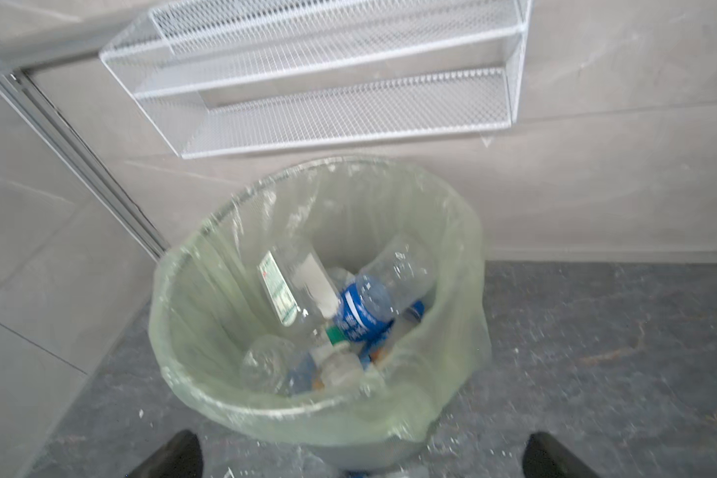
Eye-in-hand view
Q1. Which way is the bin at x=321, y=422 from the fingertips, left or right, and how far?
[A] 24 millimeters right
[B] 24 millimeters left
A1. B

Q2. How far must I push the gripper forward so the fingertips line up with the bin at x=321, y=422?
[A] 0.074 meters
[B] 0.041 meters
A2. A

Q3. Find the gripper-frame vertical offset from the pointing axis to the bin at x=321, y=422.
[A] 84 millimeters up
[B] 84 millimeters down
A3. B

